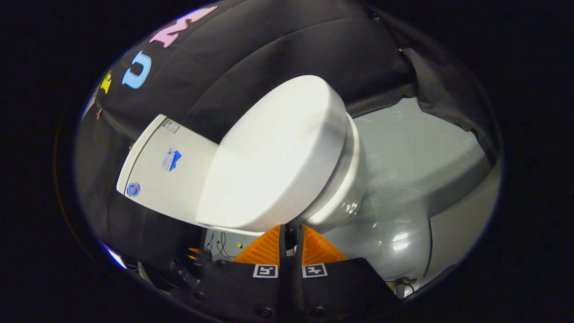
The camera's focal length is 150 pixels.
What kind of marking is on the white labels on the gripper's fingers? Black and white square marker patterns
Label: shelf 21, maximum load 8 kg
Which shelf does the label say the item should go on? Shelf 21
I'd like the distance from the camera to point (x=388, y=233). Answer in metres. 0.335 m
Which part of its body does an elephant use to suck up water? An elephant sucks up water with its trunk.
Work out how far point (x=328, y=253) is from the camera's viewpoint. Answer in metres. 0.080 m
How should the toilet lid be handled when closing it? Lower it slowly, without slamming
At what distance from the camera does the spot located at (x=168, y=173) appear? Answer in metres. 0.353 m
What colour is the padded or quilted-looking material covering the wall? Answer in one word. Black
